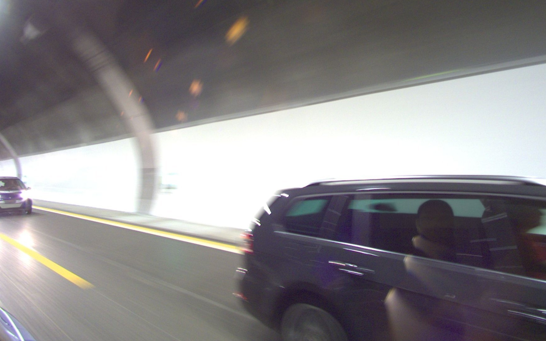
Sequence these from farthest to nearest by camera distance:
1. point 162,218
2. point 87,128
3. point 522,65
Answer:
point 87,128, point 162,218, point 522,65

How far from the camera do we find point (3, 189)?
43.5 feet

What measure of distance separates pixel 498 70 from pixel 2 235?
11162 millimetres

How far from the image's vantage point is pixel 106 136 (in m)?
13.9

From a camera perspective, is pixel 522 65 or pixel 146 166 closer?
pixel 522 65

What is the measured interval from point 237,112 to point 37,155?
19.7m

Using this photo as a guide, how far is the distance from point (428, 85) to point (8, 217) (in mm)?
14223

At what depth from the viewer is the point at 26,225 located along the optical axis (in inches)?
364

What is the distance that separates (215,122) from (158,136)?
3.25 meters

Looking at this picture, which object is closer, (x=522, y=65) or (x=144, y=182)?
(x=522, y=65)

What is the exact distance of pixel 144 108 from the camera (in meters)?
11.1

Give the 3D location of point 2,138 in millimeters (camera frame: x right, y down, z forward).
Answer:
(-21203, -2460, 23804)

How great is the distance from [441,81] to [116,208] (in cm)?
1287

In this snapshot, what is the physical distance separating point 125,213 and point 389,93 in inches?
397

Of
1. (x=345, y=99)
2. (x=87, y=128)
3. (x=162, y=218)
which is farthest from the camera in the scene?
(x=87, y=128)

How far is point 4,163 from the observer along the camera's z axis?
27.4m

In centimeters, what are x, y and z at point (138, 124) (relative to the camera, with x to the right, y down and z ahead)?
(-517, -171, 1184)

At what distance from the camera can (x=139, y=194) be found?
12577 mm

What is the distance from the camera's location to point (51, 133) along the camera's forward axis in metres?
17.6

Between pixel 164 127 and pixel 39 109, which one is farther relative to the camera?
pixel 39 109

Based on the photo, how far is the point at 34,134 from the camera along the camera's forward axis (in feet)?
63.6

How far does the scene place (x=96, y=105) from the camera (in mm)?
12897

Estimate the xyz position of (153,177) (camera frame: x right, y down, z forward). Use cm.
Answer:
(-460, 27, 1188)
